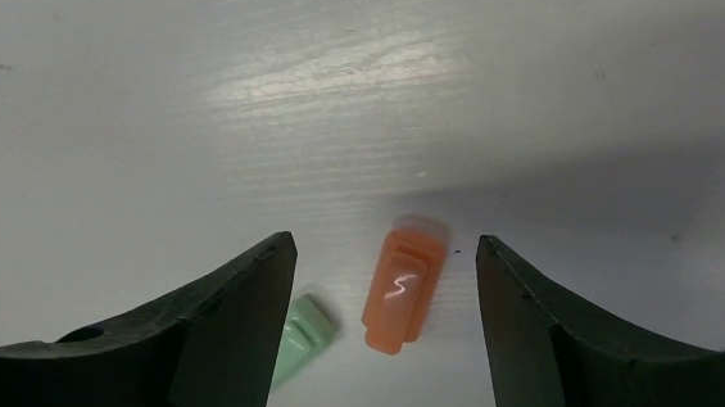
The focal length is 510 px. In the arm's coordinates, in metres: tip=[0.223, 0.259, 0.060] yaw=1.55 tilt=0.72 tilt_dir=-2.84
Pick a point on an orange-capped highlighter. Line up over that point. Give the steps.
Orange-capped highlighter: pixel (412, 257)
Where the gripper would land: (419, 212)
Error right in the picture ≈ 0.001 m
Error up in the picture ≈ -0.013 m
Picture right, in the arm's axes = (cos(yaw), sin(yaw)) = (cos(1.55), sin(1.55)) = (0.021, 1.000)
Picture up, in the arm's axes = (-sin(yaw), cos(yaw)) = (-1.000, 0.021)
Move = error right × picture right + error up × picture up = 0.001 × (0.021, 1.000) + (-0.013) × (-1.000, 0.021) = (0.013, 0.001) m
Goal = tip + move = (0.223, 0.259) + (0.013, 0.001) = (0.236, 0.260) m
Distance to move = √(0.013² + 0.001²) = 0.013 m
Already lined up (within 0.02 m)? 0.013 < 0.02, so yes
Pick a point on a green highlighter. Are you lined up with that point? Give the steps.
Green highlighter: pixel (309, 331)
Where the gripper would land: (419, 212)
Error right in the picture ≈ -0.040 m
Error up in the picture ≈ -0.048 m
Picture right, in the arm's axes = (cos(yaw), sin(yaw)) = (cos(1.55), sin(1.55)) = (0.021, 1.000)
Picture up, in the arm's axes = (-sin(yaw), cos(yaw)) = (-1.000, 0.021)
Move = error right × picture right + error up × picture up = -0.040 × (0.021, 1.000) + (-0.048) × (-1.000, 0.021) = (0.047, -0.041) m
Goal = tip + move = (0.223, 0.259) + (0.047, -0.041) = (0.270, 0.218) m
Distance to move = √(0.047² + (-0.041)²) = 0.062 m
Lined up (within 0.02 m)? 0.062 ≥ 0.02, so no
